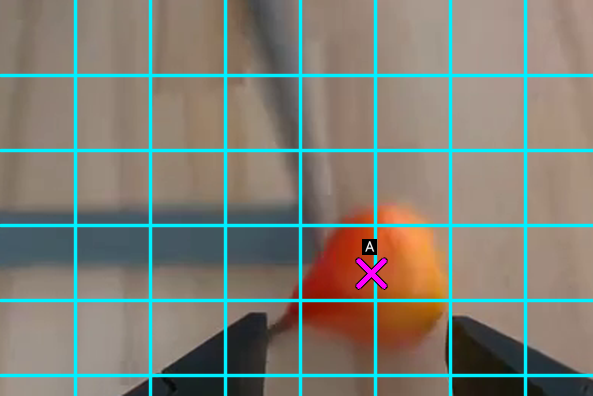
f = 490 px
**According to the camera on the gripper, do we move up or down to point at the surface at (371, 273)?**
Up

